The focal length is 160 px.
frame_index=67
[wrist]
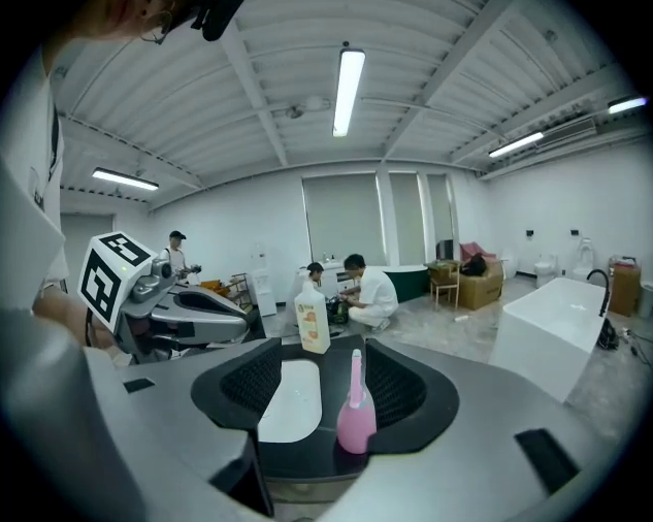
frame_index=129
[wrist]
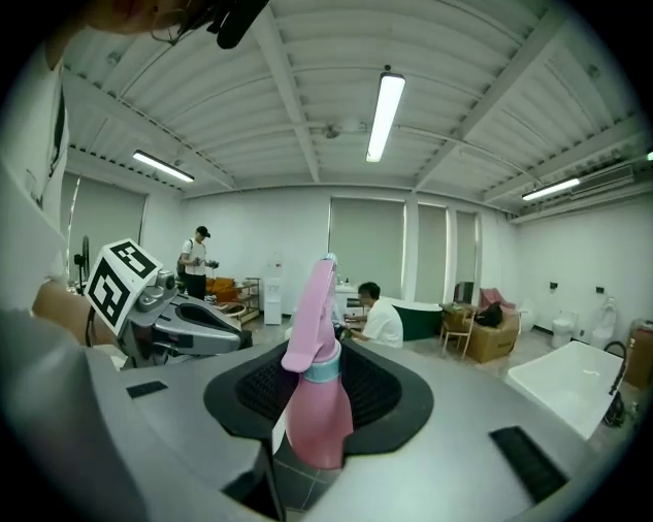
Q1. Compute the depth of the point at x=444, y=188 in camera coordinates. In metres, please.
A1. 2.39

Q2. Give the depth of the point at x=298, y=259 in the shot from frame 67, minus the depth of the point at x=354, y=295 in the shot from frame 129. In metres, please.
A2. 0.47

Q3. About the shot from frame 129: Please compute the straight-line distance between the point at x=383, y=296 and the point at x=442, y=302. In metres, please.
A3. 1.32

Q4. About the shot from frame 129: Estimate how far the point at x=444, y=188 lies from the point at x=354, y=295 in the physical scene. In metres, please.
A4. 2.66

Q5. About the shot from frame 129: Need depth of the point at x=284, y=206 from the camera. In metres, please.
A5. 2.91

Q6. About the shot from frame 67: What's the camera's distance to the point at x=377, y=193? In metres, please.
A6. 2.88

